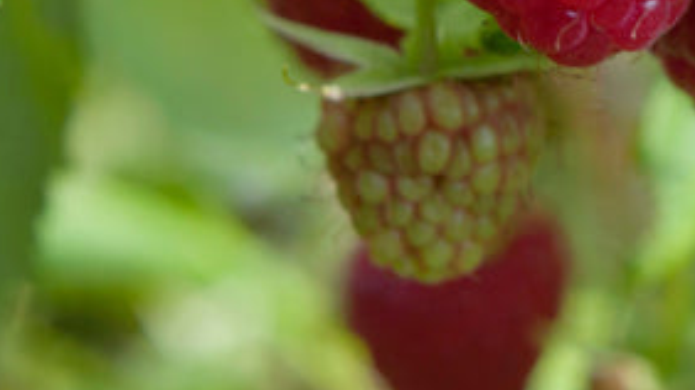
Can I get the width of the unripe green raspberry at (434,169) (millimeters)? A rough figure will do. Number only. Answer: 13
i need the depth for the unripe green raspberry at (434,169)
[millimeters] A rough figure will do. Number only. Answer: 195
